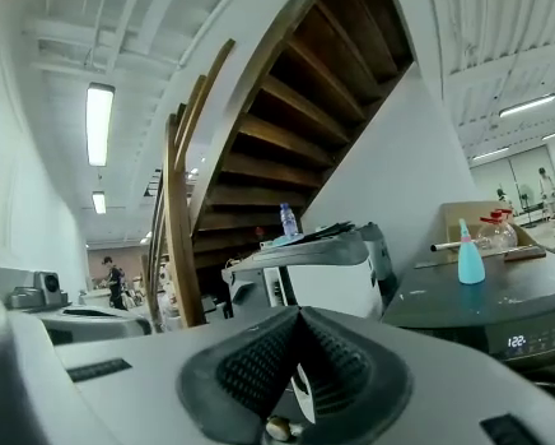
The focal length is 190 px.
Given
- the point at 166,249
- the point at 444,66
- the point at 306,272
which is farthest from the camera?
the point at 166,249

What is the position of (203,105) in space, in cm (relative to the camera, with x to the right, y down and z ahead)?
(-56.2, -83.3, 123.2)

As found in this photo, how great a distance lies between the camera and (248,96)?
93.3cm

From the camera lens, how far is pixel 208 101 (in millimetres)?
1467

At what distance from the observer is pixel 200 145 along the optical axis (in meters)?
2.12

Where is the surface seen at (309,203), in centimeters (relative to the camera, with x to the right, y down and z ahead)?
(37.7, -22.4, 220.8)

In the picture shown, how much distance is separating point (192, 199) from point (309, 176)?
1.17 m

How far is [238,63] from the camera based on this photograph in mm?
1127

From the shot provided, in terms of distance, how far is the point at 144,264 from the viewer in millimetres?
2888

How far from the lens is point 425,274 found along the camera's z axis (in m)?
0.64

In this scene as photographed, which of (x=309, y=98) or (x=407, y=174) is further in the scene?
(x=407, y=174)

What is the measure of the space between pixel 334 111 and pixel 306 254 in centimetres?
139.6

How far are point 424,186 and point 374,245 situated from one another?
0.81 m

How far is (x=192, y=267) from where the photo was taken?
146.1 cm

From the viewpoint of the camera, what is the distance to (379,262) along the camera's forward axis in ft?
4.28

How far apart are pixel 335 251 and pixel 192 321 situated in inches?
49.24

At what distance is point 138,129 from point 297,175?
1958 millimetres

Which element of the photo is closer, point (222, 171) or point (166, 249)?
point (222, 171)

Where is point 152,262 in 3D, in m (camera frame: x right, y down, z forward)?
(-1.687, 0.535, 2.394)

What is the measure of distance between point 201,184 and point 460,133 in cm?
490.0

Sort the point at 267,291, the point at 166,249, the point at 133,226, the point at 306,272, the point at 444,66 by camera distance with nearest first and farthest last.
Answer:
the point at 306,272 → the point at 267,291 → the point at 444,66 → the point at 166,249 → the point at 133,226

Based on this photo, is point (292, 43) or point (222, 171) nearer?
point (292, 43)

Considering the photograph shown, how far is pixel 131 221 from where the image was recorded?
4267 millimetres
